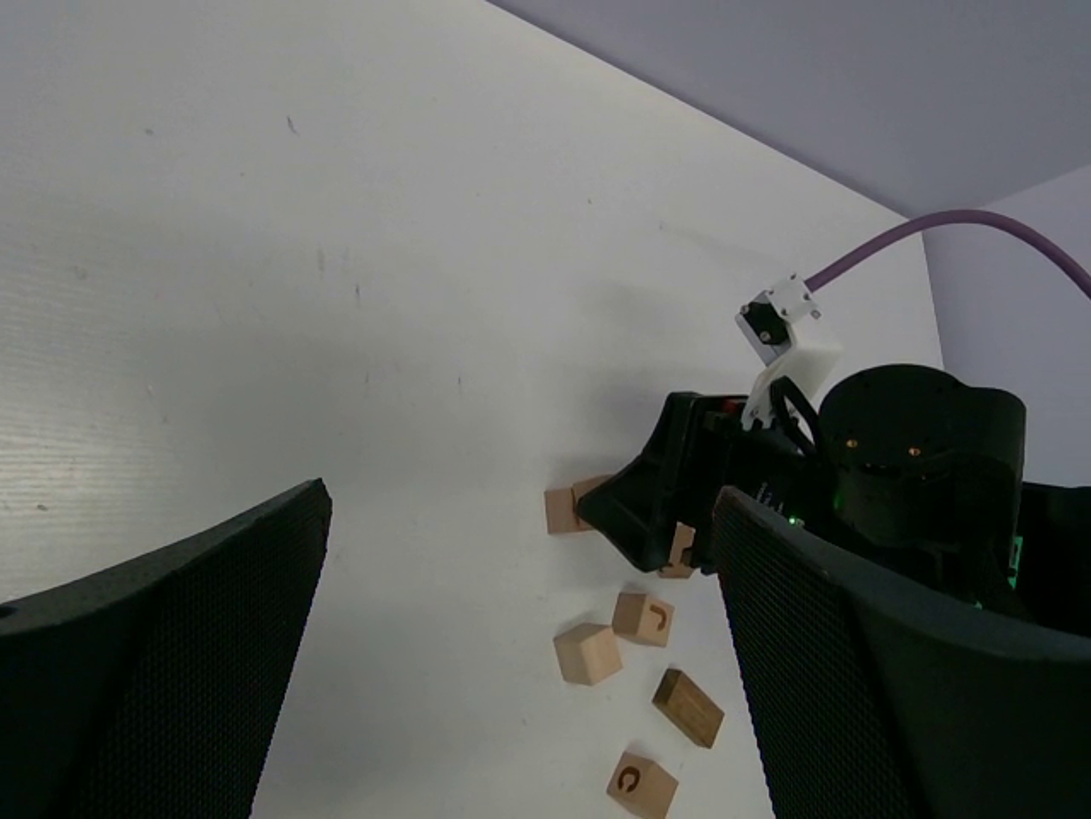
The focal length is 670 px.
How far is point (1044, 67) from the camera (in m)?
0.639
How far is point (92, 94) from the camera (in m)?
0.349
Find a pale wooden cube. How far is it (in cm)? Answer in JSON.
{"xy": [588, 656], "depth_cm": 43.0}
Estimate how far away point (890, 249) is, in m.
0.854
